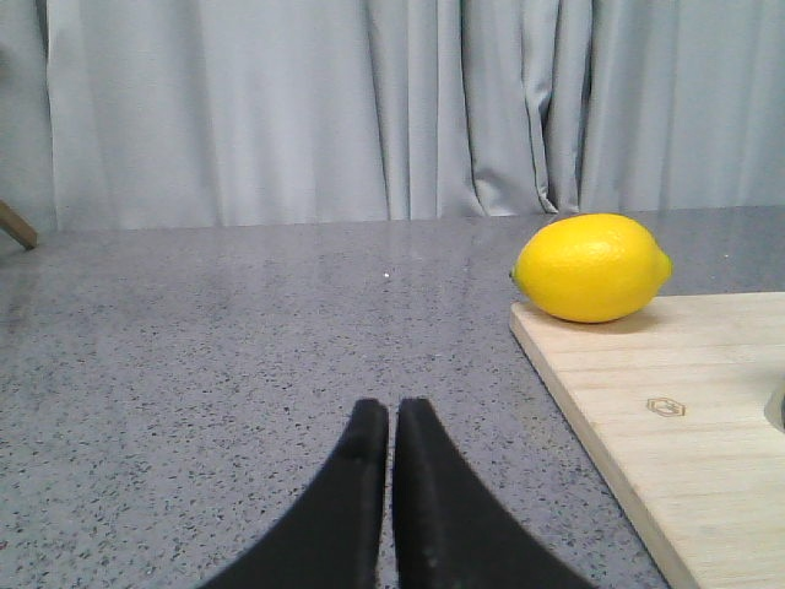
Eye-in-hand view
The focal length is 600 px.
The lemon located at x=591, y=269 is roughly 7.5 cm across.
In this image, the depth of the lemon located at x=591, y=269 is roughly 34.5 cm.
